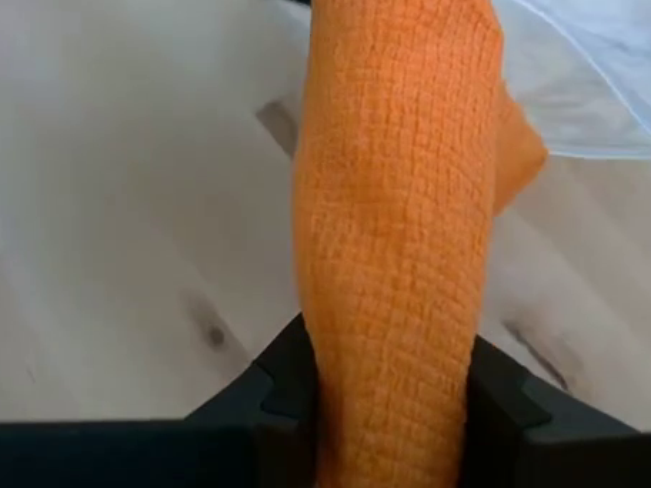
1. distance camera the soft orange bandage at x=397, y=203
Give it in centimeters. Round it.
Looks like 7 centimeters.
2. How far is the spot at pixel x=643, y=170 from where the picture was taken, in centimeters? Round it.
It's roughly 14 centimeters from the lens.
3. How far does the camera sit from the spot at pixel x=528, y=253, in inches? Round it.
Estimated at 5 inches.
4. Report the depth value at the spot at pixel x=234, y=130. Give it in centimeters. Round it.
Somewhere near 15 centimeters.
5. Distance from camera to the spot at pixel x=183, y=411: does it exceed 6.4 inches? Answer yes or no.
no
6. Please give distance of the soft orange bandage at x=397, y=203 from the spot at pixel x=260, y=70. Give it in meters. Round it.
It comes to 0.11 meters.
